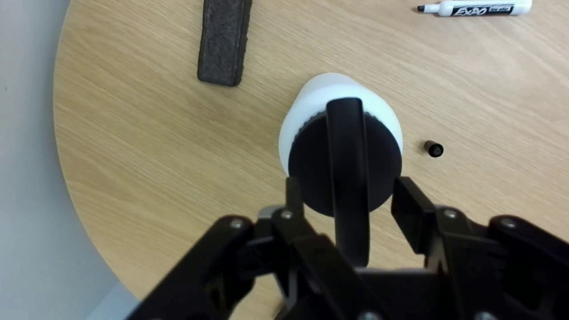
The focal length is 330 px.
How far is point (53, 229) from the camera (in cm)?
58.0
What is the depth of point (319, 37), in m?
0.398
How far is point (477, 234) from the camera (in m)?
0.120
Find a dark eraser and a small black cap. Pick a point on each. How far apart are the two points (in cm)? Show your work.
Dark eraser: pixel (220, 54), depth: about 39.2 cm
Small black cap: pixel (433, 148), depth: about 40.1 cm
Gap across the image: about 28.4 cm
Depth gap = 40.1 - 39.2 = 0.9 cm
Distance = sqrt(gap across the image^2 + depth gap^2) = sqrt(28.4^2 + 0.9^2) = 28.4 cm
